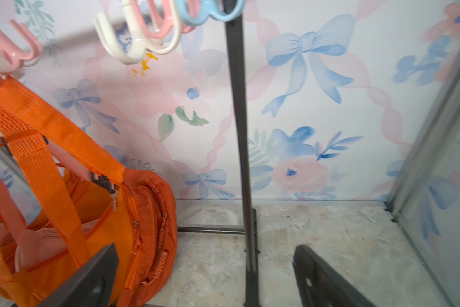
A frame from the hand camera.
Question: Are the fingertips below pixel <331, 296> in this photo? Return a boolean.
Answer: False.

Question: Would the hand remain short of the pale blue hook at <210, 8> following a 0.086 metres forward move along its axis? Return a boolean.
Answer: True

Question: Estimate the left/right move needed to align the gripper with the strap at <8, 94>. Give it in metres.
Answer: Maybe 0.258 metres to the left.

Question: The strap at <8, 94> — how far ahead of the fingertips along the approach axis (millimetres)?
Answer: Approximately 179 millimetres.

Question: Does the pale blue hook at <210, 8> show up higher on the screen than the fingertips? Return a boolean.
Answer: True.

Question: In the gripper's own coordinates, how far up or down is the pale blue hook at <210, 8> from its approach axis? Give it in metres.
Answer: Go 0.114 metres up.

